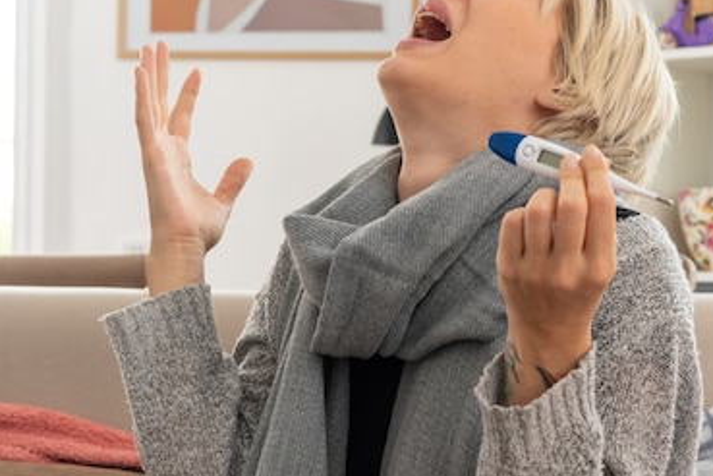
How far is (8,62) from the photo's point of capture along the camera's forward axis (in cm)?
497

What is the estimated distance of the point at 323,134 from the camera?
4591 millimetres

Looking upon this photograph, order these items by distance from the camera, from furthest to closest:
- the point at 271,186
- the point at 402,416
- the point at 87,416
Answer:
the point at 271,186
the point at 87,416
the point at 402,416

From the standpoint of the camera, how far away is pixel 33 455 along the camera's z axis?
6.11ft

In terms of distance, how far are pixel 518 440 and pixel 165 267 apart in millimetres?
477

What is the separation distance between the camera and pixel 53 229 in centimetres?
479

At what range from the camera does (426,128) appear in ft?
4.69

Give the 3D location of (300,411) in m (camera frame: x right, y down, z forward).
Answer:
(-0.05, 0.15, 1.31)

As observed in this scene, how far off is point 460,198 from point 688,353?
24 cm

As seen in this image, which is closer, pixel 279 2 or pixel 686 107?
pixel 686 107

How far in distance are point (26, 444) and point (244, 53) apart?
2.89 meters

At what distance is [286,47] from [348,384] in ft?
11.0

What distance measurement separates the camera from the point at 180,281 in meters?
1.43

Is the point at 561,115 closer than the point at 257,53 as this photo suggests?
Yes

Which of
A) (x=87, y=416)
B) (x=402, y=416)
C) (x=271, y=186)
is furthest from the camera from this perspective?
(x=271, y=186)

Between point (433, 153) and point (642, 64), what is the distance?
22 cm

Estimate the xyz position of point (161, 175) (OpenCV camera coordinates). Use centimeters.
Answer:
(-19, -6, 145)

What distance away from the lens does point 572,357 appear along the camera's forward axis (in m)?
1.07

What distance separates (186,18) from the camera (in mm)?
4693

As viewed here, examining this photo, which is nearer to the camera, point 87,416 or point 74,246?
point 87,416

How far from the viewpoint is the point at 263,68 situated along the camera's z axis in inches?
183

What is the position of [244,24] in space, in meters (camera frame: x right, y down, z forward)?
(-0.35, -0.66, 4.66)

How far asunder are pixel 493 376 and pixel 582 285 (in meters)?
0.13
